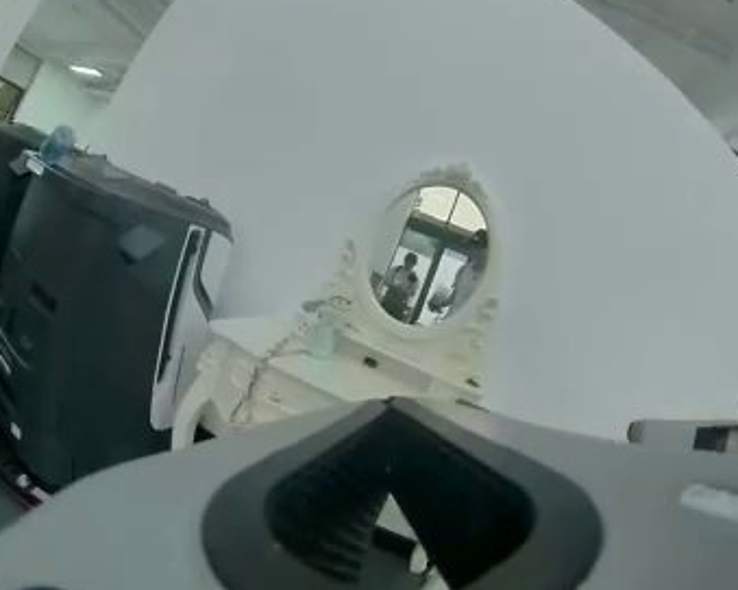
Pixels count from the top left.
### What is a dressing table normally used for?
It is used for sitting at while doing things like grooming, hair or makeup.

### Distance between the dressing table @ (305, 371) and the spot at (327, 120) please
Around 103 centimetres.

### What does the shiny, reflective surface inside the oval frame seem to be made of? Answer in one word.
Glass

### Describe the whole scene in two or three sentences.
An ornate white dressing table with an oval mirror stands against a plain pale wall, and people can be seen reflected in the mirror. A large dark object with items on top is on the left. A grey and black part of the device holding the camera fills the bottom of the tilted, wide-angle view.

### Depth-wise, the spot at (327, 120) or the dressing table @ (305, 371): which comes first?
The dressing table @ (305, 371).

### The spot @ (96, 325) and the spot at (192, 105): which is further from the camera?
The spot at (192, 105).

